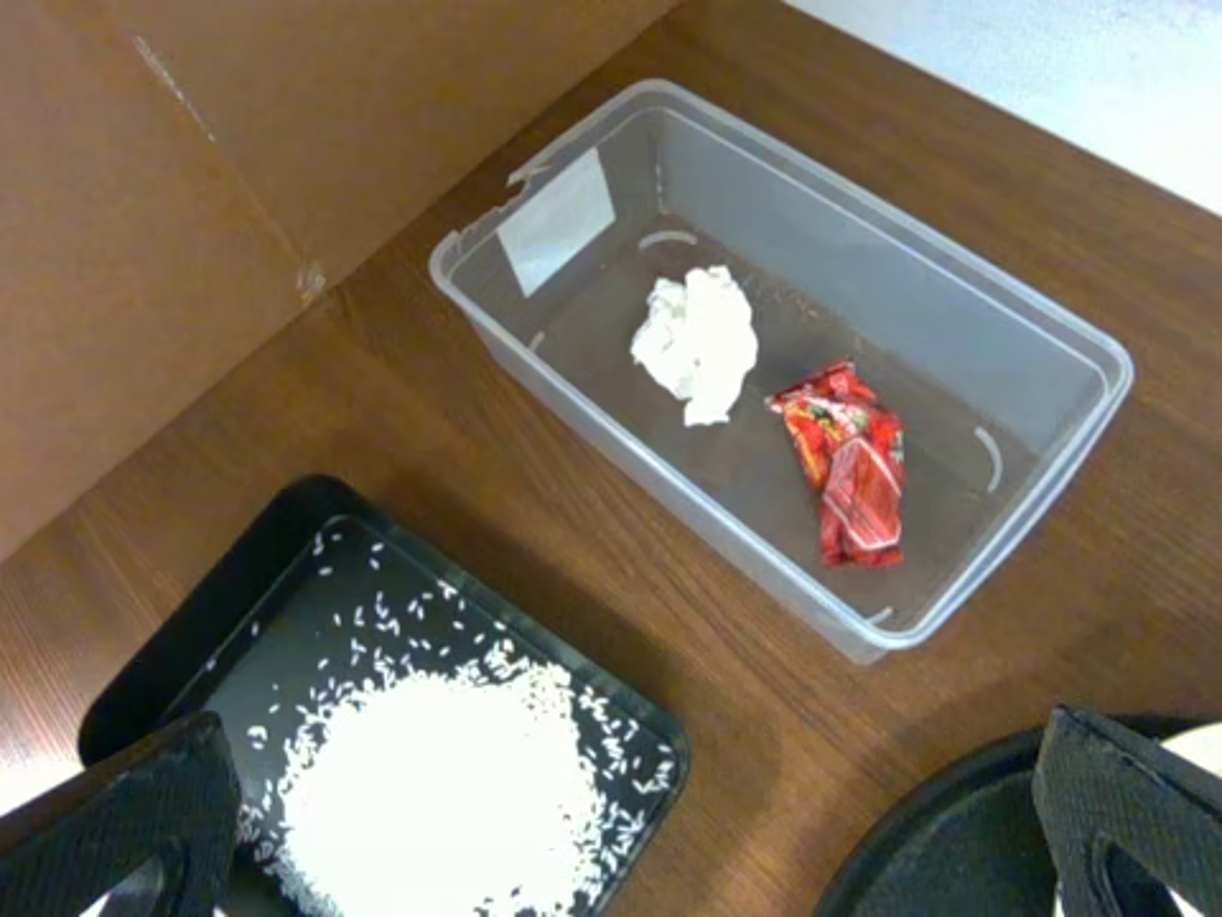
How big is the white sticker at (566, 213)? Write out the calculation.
Physical size ≈ 8.0 cm
Opposite edges: (510, 264), (605, 180)
Size in pixels = √((605 - 510)² + (264 - 180)²) = 127 px
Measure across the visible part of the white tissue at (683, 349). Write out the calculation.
Physical size ≈ 7.3 cm
Opposite edges: (636, 359), (753, 336)
Size in pixels = √((753 - 636)² + (359 - 336)²) = 119 px
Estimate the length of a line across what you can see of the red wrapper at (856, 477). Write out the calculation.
Physical size ≈ 11.3 cm
Opposite edges: (820, 372), (887, 564)
Size in pixels = √((887 - 820)² + (564 - 372)²) = 203 px
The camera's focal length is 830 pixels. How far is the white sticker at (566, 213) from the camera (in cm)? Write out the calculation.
Depth = focal length · physical size / size in pixels = 830 · 8.0 / 127 = 52.3 cm
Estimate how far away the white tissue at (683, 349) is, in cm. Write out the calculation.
Depth = focal length · physical size / size in pixels = 830 · 7.3 / 119 = 50.9 cm
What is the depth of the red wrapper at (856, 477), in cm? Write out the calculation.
Depth = focal length · physical size / size in pixels = 830 · 11.3 / 203 = 46.2 cm
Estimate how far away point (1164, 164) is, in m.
0.533
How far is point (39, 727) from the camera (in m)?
0.455
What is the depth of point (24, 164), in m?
0.381
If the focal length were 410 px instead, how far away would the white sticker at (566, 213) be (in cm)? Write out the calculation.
Depth = focal length · physical size / size in pixels = 410 · 8.0 / 127 = 25.8 cm
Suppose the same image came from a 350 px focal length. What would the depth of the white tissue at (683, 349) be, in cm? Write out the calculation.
Depth = focal length · physical size / size in pixels = 350 · 7.3 / 119 = 21.5 cm
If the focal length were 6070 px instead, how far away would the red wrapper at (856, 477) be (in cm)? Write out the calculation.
Depth = focal length · physical size / size in pixels = 6070 · 11.3 / 203 = 337.9 cm
